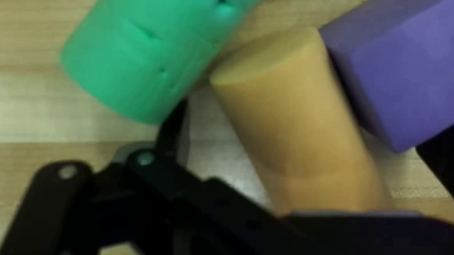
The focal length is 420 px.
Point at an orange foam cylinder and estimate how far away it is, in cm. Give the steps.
Pixel: (275, 84)
Edge pixels: (249, 156), (350, 112)
Apparent span = sqrt((350 - 249)^2 + (156 - 112)^2) = 110 px
Physical span: about 3.3 cm
Depth = focal length * physical span / apparent span = 420 * 3.3 / 110 = 12.6 cm
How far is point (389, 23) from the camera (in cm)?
11.8
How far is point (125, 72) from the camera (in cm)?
11.1
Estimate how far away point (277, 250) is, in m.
0.074
